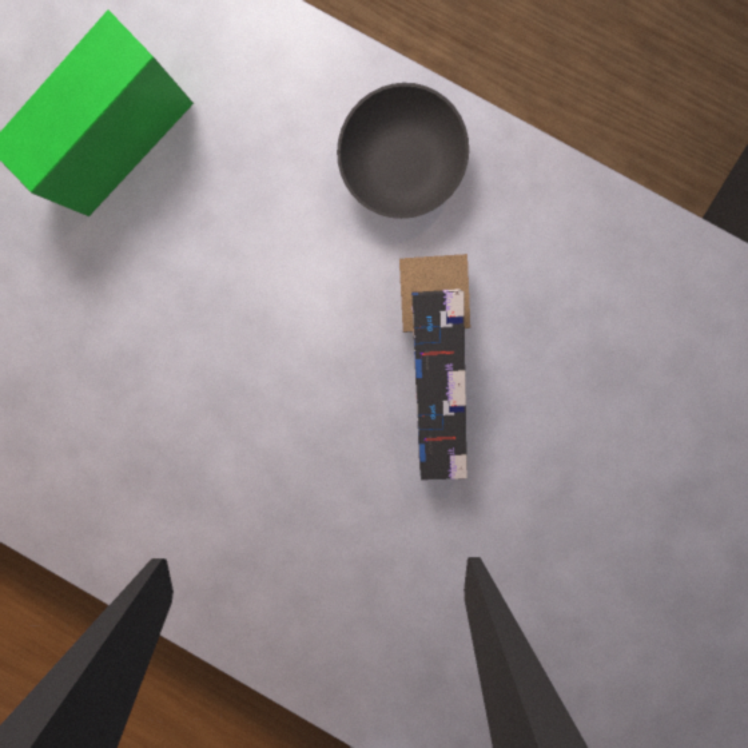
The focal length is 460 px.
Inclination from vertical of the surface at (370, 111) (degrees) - 41 degrees
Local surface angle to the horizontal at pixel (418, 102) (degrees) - 48 degrees
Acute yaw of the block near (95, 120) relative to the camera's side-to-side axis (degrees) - 44 degrees
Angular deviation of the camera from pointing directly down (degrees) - 5 degrees
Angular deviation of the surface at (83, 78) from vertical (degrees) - 90 degrees
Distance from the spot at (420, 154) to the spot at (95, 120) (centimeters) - 26.6 centimeters
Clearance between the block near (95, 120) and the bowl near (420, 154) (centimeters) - 14.5 centimeters
